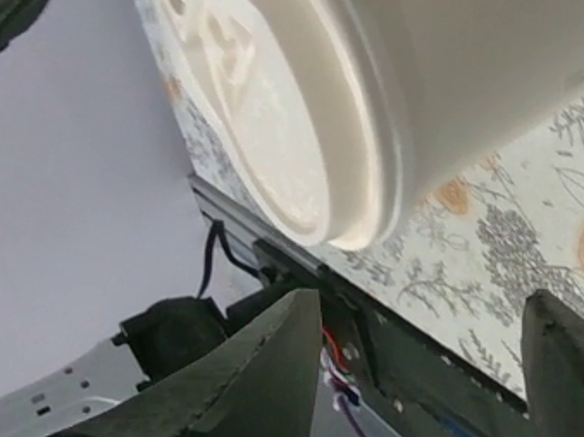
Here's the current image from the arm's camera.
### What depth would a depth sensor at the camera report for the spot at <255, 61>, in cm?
15.9

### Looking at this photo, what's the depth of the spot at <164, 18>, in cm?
20.1

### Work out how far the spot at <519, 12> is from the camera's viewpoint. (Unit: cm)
16.0

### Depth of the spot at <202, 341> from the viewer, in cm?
57.1

